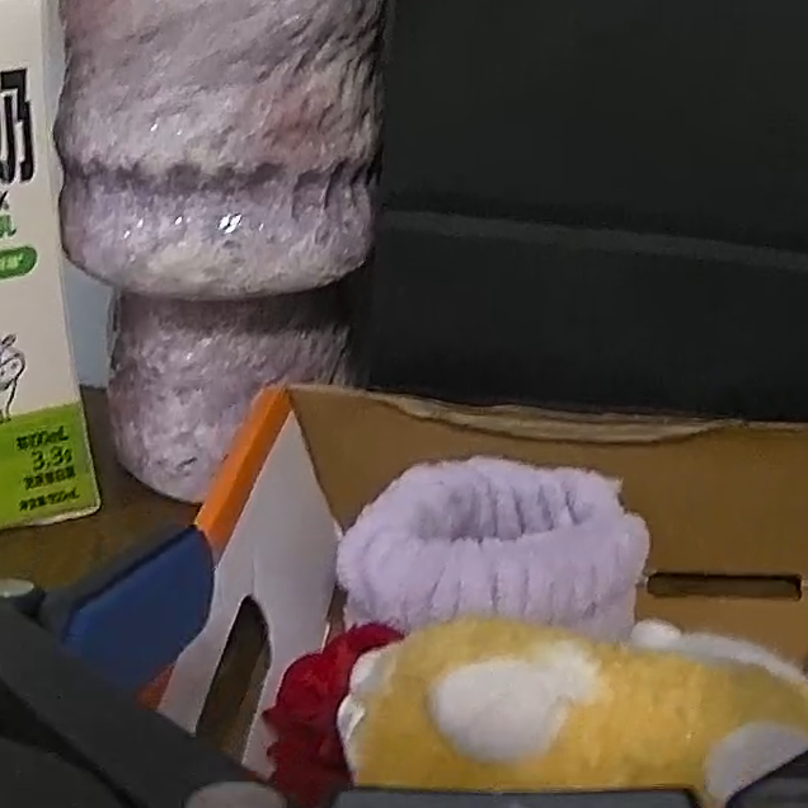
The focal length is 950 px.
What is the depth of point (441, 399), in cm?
32.9
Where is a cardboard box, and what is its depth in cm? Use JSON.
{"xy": [736, 502], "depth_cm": 32.0}
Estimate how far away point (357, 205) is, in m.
0.334
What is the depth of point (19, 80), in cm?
27.6
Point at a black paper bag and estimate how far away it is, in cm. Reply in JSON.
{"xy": [764, 20], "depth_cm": 28.6}
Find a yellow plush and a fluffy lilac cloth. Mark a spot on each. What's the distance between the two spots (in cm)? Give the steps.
Yellow plush: pixel (468, 703), depth ≈ 15.5 cm
Fluffy lilac cloth: pixel (468, 536), depth ≈ 27.7 cm
Gap across the image ≈ 0.6 cm
Depth gap = 27.7 - 15.5 = 12.2 cm
Total distance = √(gap across the image² + depth gap²) = √(0.6² + 12.2²) = 12.2 cm
